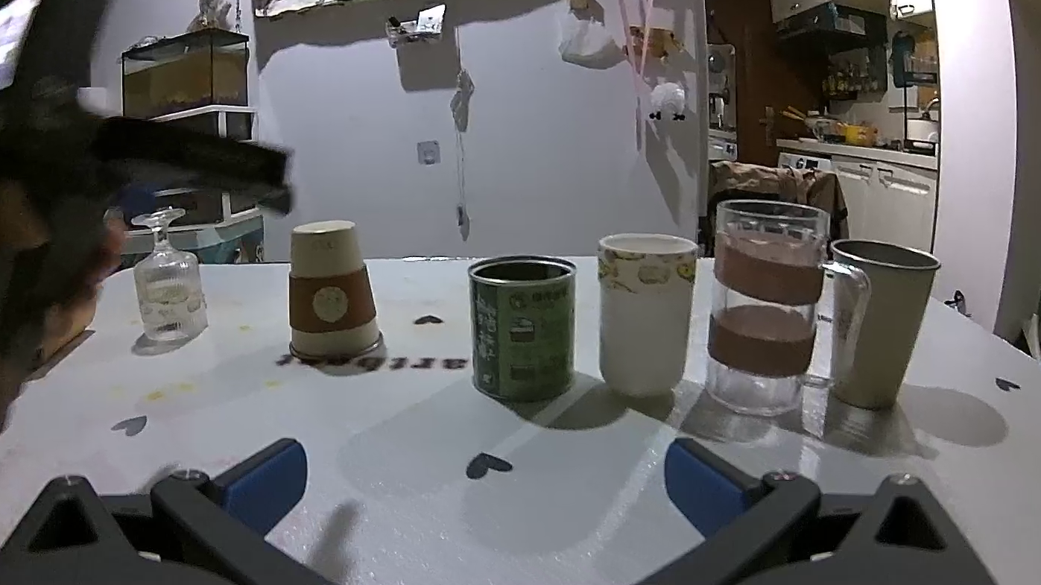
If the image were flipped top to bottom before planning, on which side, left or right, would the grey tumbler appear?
right

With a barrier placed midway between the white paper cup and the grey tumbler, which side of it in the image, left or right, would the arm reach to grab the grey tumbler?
right

